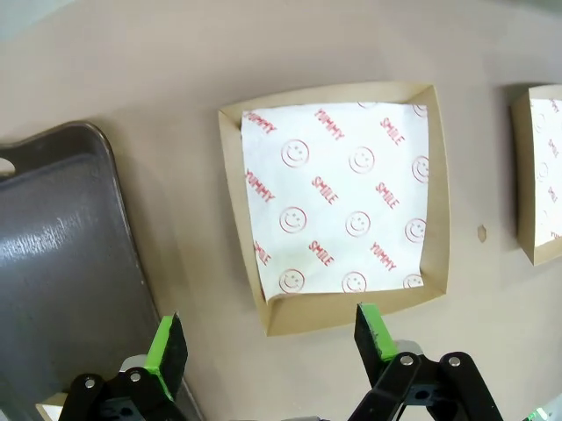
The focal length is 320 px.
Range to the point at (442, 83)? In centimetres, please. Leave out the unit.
20.0
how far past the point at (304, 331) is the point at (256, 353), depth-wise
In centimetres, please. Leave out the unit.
4.1
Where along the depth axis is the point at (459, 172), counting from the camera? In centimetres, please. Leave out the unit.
21.5
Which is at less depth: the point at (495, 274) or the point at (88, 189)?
point at (88, 189)
